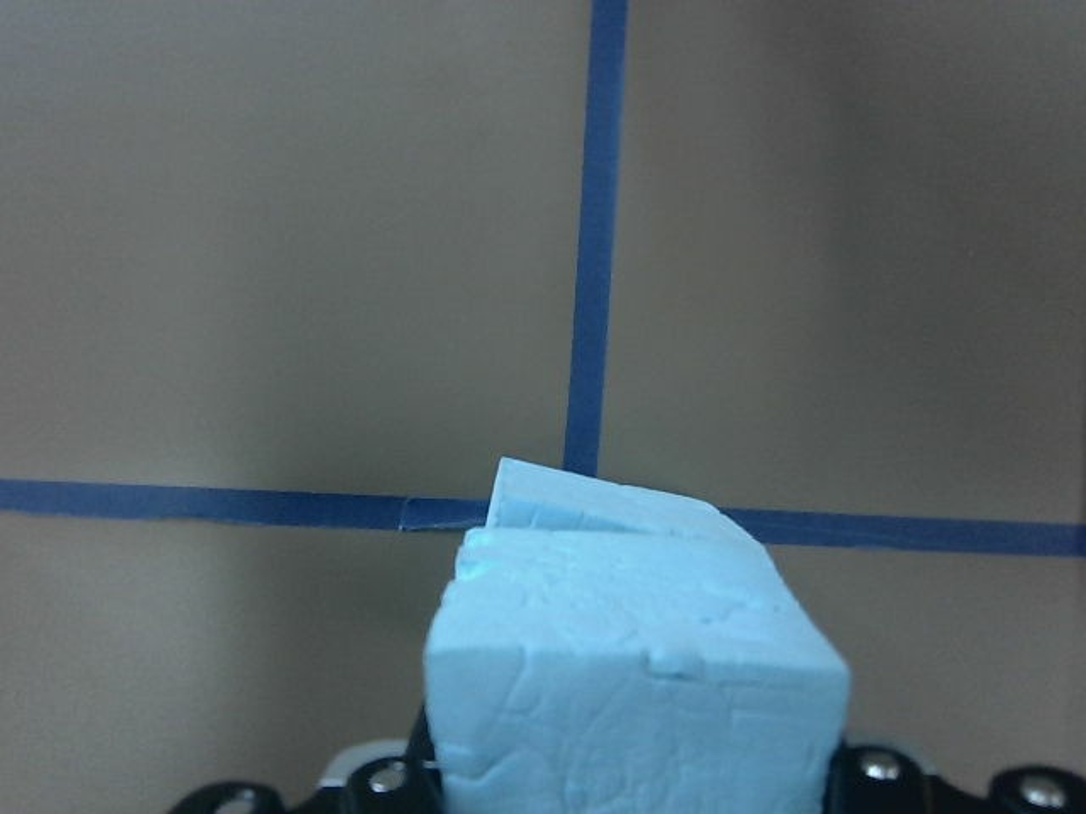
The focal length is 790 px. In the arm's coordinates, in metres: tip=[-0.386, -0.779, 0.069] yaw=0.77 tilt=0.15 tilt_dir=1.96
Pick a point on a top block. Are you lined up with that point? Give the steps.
Top block: pixel (637, 679)
Where the gripper would land: (608, 692)
Error right in the picture ≈ 0.000 m
Error up in the picture ≈ 0.014 m
Picture right, in the arm's axes = (cos(yaw), sin(yaw)) = (cos(0.77), sin(0.77)) = (0.718, 0.696)
Picture up, in the arm's axes = (-sin(yaw), cos(yaw)) = (-0.696, 0.718)
Move = error right * picture right + error up * picture up = 0.000 * (0.718, 0.696) + 0.014 * (-0.696, 0.718) = (-0.010, 0.010) m
Goal = tip + move = (-0.386, -0.779) + (-0.010, 0.010) = (-0.396, -0.769) m
Distance to move = sqrt((-0.010)^2 + 0.010^2) = 0.014 m
Lined up (within 0.02 m)? 0.014 < 0.02, so yes
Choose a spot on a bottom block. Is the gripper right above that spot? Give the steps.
Bottom block: pixel (593, 502)
Where the gripper would land: (608, 692)
Error right in the picture ≈ 0.002 m
Error up in the picture ≈ 0.034 m
Picture right, in the arm's axes = (cos(yaw), sin(yaw)) = (cos(0.77), sin(0.77)) = (0.718, 0.696)
Picture up, in the arm's axes = (-sin(yaw), cos(yaw)) = (-0.696, 0.718)
Move = error right * picture right + error up * picture up = 0.002 * (0.718, 0.696) + 0.034 * (-0.696, 0.718) = (-0.022, 0.026) m
Goal = tip + move = (-0.386, -0.779) + (-0.022, 0.026) = (-0.408, -0.753) m
Distance to move = sqrt((-0.022)^2 + 0.026^2) = 0.034 m
Lined up (within 0.02 m)? 0.034 >= 0.02, so no
